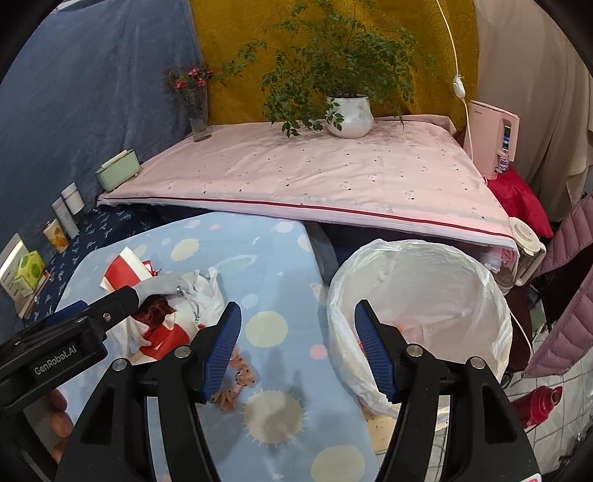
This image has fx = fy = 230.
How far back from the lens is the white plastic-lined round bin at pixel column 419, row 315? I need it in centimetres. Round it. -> 39 cm.
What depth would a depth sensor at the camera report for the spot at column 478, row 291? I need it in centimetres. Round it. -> 25 cm.
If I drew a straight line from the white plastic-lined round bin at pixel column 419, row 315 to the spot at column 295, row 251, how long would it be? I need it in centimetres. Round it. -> 27 cm.
